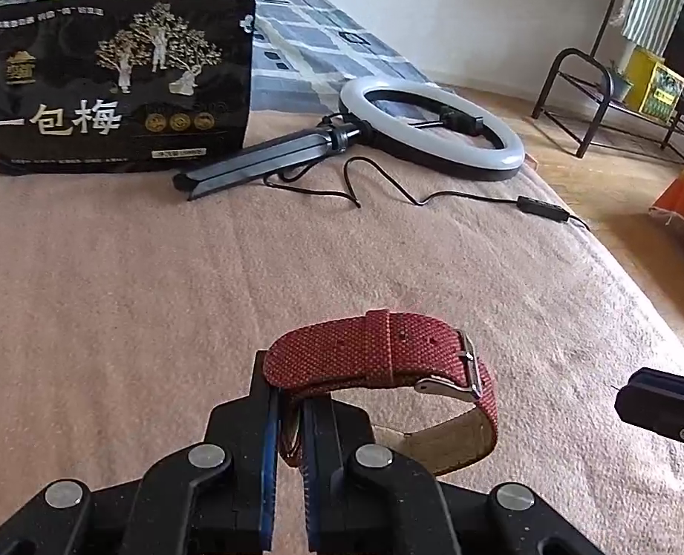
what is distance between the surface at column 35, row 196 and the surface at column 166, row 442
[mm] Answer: 235
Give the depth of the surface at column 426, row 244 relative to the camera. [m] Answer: 0.388
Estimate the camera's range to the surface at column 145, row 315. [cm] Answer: 26.2
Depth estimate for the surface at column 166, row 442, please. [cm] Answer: 21.1
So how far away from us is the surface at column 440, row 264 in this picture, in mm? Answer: 373
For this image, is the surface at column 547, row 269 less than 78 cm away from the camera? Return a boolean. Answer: True
